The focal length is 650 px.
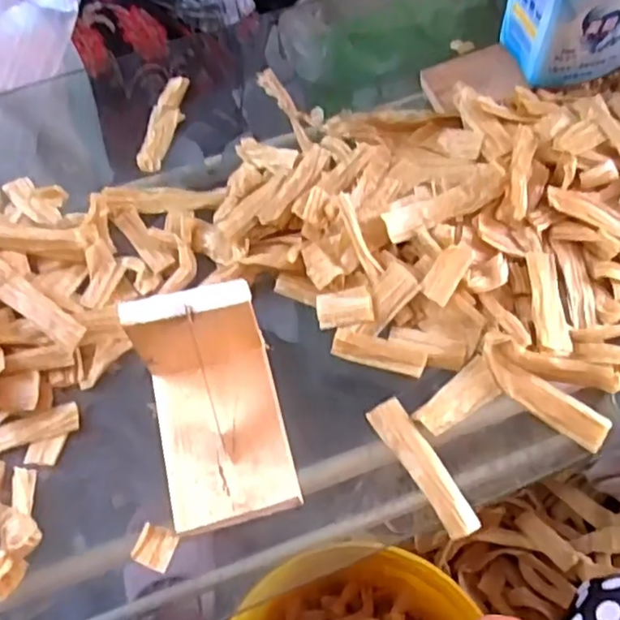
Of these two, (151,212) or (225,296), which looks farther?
(151,212)

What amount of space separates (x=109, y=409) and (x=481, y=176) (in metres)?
0.31

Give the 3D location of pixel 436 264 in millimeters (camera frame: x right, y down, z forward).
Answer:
(86, -31, 441)

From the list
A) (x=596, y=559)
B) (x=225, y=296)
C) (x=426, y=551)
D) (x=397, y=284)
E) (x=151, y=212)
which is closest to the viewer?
(x=225, y=296)

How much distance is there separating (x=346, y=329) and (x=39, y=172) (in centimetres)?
40.2

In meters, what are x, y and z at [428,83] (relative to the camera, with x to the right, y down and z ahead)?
(0.103, -0.196, 0.560)

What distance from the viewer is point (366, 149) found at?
50.2 centimetres

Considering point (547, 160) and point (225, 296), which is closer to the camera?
point (225, 296)

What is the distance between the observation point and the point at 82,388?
1.452ft

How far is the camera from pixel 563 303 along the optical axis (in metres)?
0.45

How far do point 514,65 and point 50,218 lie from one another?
40.4 centimetres

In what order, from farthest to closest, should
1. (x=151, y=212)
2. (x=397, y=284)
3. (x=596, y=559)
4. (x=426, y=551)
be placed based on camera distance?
(x=426, y=551) > (x=596, y=559) > (x=151, y=212) > (x=397, y=284)

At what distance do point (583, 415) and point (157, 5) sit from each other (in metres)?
0.65

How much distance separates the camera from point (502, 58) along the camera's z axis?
555mm

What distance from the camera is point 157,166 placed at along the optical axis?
542mm

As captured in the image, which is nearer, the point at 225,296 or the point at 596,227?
the point at 225,296

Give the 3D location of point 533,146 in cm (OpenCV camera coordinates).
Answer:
(16.4, -12.0, 47.4)

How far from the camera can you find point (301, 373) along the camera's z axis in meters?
0.84

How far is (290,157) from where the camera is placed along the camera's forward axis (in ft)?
1.70

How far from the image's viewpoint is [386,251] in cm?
45.5

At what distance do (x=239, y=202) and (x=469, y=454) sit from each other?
50.9cm

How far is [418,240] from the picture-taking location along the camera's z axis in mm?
458

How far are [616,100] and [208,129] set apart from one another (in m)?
0.60
